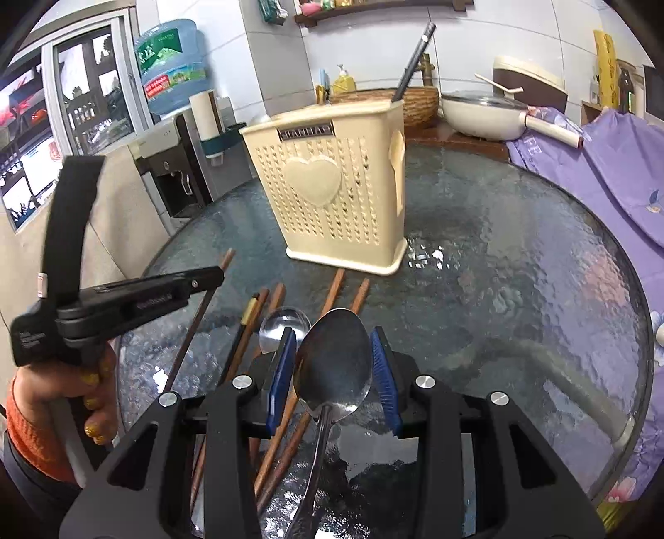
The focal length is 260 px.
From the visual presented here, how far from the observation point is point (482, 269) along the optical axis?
22.9 cm

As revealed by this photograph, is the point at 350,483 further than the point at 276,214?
No

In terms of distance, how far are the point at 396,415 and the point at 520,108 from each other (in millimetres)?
785

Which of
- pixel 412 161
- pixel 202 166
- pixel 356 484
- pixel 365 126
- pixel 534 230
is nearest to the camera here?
pixel 356 484

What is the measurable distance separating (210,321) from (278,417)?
0.21 metres

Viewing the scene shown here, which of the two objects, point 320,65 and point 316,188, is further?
point 320,65

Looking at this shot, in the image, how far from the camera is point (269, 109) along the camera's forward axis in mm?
802

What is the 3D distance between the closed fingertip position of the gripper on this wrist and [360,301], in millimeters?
98

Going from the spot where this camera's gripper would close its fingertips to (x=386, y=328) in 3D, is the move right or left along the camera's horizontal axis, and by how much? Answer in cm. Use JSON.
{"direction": "right", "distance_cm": 4.4}

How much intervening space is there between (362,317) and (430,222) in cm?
16.8

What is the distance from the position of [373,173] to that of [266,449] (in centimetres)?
21.4

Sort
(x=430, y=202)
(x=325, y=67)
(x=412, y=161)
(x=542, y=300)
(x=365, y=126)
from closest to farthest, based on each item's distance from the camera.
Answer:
(x=365, y=126) → (x=542, y=300) → (x=430, y=202) → (x=412, y=161) → (x=325, y=67)

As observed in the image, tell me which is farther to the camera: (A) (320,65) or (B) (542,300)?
(A) (320,65)

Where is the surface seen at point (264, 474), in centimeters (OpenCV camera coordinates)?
(-4.3, 13.4, 12.0)

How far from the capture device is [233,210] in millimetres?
457

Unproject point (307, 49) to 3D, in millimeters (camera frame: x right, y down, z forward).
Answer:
(-114, -1028, 876)

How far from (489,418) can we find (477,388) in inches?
4.47

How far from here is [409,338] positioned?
19.2 centimetres

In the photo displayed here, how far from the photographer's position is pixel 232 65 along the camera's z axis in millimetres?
680

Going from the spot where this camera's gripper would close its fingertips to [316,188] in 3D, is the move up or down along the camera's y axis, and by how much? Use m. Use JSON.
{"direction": "up", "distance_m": 0.105}

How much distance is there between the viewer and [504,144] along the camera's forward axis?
0.54 meters

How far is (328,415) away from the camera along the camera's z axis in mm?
104

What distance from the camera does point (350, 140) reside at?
171 mm

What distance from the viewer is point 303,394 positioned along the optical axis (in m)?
0.11

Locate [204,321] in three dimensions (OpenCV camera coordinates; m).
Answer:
(-0.137, 0.059, 0.245)

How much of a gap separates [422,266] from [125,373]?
352mm

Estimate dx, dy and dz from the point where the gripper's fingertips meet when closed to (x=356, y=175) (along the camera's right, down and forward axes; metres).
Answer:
(0.018, -0.109, 0.061)
